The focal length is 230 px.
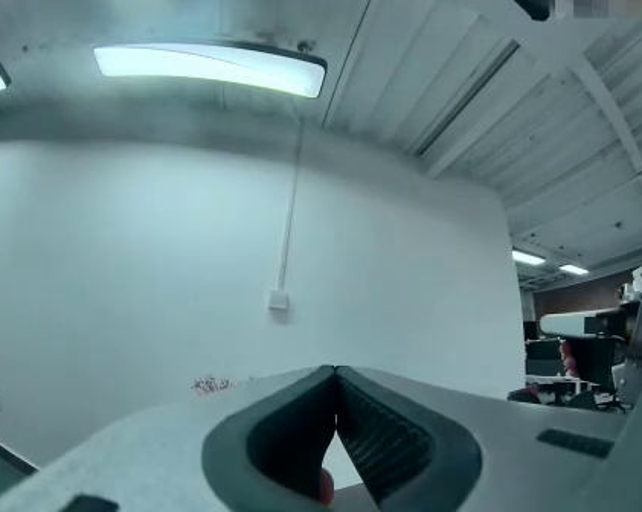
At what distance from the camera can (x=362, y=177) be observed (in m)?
1.50

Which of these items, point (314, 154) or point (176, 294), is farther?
point (314, 154)

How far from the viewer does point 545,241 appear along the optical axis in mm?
2773

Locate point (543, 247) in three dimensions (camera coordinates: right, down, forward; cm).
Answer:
(382.2, -14.5, 297.6)

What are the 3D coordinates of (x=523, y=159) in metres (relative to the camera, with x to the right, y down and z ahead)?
(1.759, -0.854, 1.501)

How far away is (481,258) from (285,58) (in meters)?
1.81

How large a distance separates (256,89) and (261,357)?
1.62m

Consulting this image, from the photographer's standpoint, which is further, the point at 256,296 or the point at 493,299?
the point at 493,299

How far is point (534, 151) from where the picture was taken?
1.39m

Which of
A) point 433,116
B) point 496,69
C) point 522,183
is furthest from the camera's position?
point 522,183

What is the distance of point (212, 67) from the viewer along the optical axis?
0.83 meters

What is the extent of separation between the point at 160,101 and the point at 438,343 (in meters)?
2.56

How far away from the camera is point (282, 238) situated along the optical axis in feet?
4.09

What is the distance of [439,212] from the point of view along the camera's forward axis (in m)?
1.58

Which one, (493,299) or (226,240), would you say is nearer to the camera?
(226,240)

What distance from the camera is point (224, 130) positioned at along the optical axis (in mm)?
1375

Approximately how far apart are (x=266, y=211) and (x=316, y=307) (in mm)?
601

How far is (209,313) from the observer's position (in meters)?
1.04

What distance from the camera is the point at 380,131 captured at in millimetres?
1579

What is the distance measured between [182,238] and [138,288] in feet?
1.13

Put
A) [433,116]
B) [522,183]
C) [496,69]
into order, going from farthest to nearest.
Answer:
[522,183] > [433,116] > [496,69]

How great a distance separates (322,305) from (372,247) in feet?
1.53

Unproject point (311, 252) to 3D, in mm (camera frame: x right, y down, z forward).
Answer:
(-51, -21, 1258)
